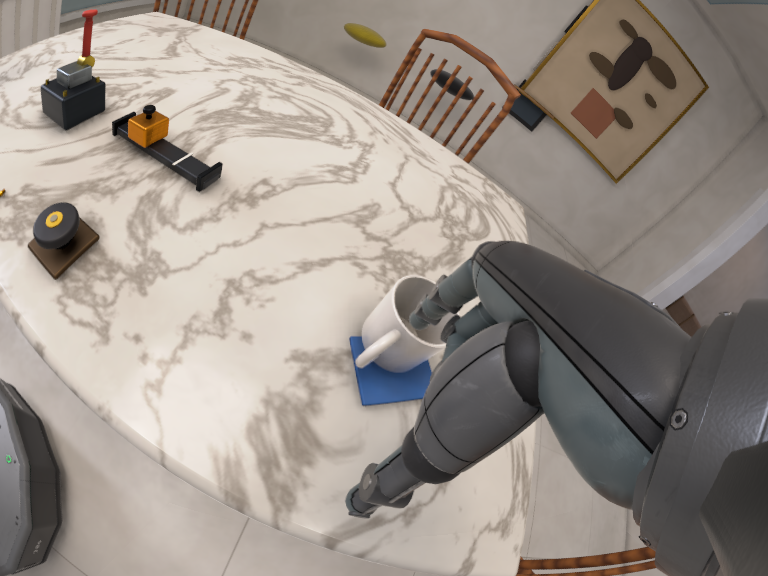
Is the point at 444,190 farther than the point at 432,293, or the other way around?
the point at 444,190

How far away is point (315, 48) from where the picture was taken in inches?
97.33

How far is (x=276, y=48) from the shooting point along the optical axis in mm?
2530

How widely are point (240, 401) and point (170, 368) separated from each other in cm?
7.3

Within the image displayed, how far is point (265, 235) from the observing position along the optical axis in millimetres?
375

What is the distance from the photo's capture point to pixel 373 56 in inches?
95.50

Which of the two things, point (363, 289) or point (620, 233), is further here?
point (620, 233)

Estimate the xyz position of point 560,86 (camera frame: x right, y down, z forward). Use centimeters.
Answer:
(152.5, -174.1, 206.2)

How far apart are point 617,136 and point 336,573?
3.54 m

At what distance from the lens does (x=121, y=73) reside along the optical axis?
40.5cm

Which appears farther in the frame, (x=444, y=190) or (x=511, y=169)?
(x=511, y=169)

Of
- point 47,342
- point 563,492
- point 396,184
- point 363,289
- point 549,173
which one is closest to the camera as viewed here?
point 47,342

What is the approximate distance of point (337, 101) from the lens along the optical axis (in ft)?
2.33

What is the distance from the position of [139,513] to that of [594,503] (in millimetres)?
2216

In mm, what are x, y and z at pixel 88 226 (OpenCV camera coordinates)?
(-335, -70, 245)

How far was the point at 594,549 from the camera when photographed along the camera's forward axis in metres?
1.11

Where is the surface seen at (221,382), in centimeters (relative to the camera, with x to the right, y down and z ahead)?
(-15.0, 8.7, 25.7)

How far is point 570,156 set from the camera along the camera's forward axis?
98.50 inches

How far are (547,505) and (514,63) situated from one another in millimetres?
3196

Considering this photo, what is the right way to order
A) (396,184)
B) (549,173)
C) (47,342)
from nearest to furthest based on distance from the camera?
(47,342), (396,184), (549,173)

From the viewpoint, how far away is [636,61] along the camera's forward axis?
158.4cm

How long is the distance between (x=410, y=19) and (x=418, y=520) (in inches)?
125.70

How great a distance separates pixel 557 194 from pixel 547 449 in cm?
246.7
